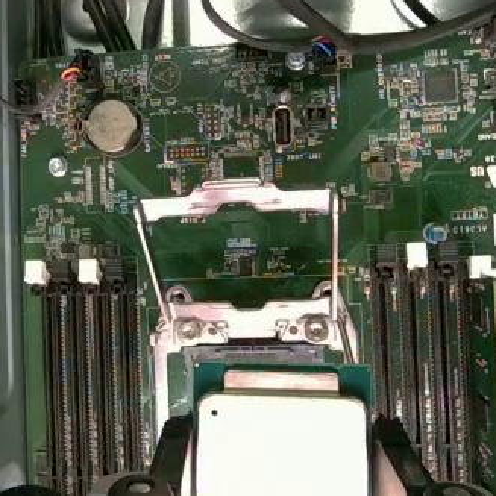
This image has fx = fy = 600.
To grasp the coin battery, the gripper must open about 24 millimetres.
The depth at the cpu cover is 226 millimetres.
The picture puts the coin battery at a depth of 229 millimetres.
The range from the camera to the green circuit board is 218 millimetres.
